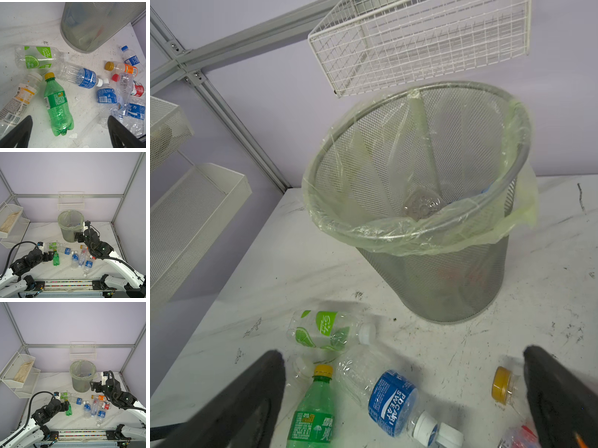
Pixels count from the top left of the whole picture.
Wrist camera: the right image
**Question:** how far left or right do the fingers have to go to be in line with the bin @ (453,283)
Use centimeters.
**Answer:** Right 6.9 centimeters

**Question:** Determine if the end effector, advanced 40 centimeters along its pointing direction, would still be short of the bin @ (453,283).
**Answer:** No

